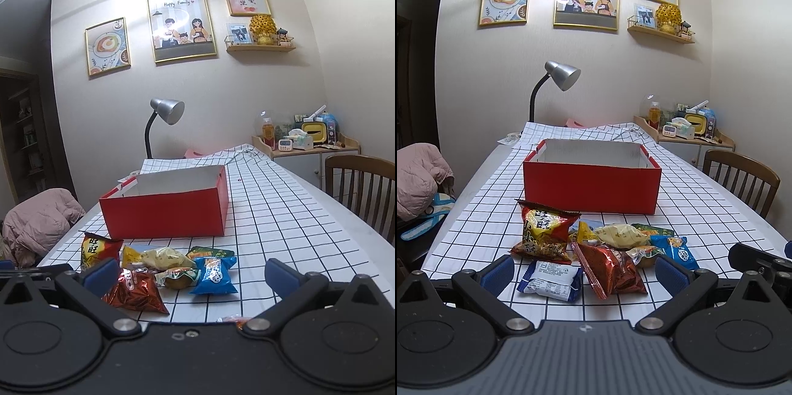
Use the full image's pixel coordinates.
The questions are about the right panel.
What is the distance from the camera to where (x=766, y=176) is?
0.889 m

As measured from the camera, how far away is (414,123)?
197.9 cm

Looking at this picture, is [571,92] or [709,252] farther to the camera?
[571,92]

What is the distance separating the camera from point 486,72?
42.55 inches

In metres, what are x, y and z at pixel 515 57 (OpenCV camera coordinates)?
(-0.452, -0.820, 1.080)

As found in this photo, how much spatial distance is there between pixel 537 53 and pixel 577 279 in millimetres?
1282

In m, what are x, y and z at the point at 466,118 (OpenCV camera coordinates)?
(-0.774, -0.487, 1.170)

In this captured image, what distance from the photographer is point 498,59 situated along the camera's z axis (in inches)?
41.86

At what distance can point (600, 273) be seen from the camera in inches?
10.36

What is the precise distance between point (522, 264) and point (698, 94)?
5.268 feet

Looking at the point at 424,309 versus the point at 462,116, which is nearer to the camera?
the point at 424,309

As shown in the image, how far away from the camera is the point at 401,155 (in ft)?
2.705

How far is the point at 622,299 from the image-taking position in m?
0.285

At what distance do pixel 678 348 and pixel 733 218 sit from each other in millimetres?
549

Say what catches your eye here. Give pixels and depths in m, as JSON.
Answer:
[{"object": "white-and-blue flat foil packet", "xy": [551, 281], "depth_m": 0.287}, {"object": "shiny dark-red crinkled bag", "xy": [612, 267], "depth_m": 0.260}, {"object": "red open cardboard box", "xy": [592, 188], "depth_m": 0.459}]

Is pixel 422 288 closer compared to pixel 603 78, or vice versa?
pixel 422 288

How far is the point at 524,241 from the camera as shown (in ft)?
1.052

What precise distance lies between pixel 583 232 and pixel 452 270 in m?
0.221
